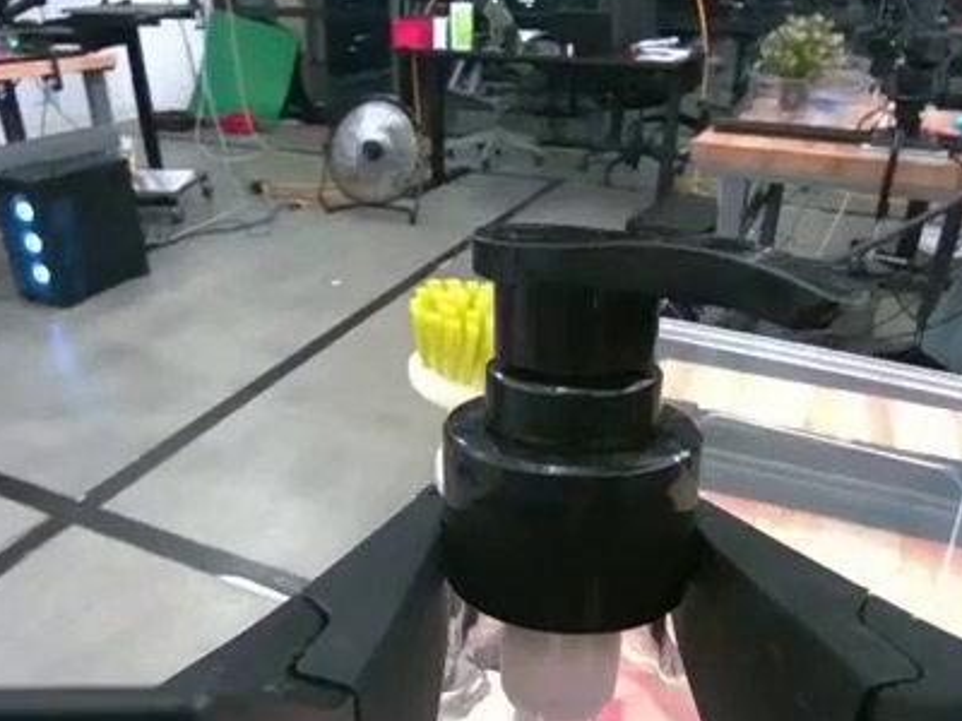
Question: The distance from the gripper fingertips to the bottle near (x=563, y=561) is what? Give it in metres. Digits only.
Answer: 0.025

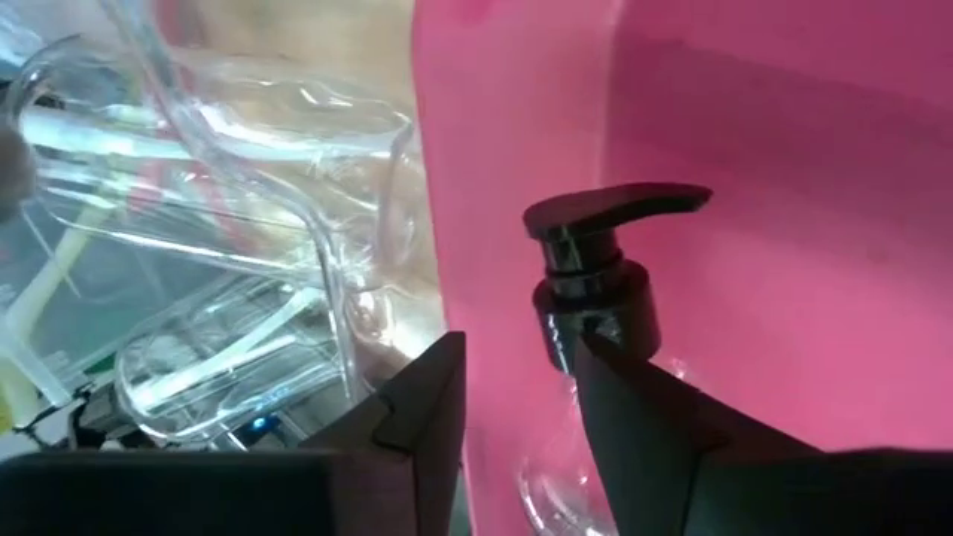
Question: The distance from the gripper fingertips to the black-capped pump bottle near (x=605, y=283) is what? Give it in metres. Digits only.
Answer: 0.024

